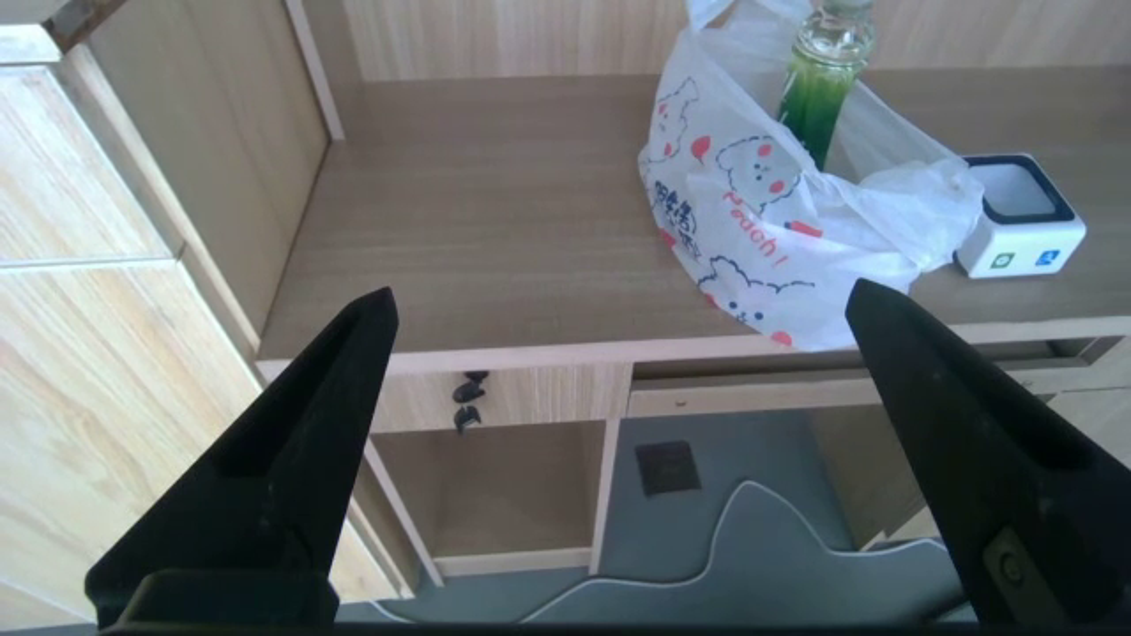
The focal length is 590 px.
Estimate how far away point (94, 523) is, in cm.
68.0
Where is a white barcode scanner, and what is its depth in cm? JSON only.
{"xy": [1017, 212], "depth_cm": 51.1}
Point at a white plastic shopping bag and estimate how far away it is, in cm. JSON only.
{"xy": [760, 230], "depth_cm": 43.7}
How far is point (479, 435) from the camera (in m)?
1.083
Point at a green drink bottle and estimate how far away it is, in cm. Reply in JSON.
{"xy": [819, 89], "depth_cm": 51.0}
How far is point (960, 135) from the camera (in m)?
0.678
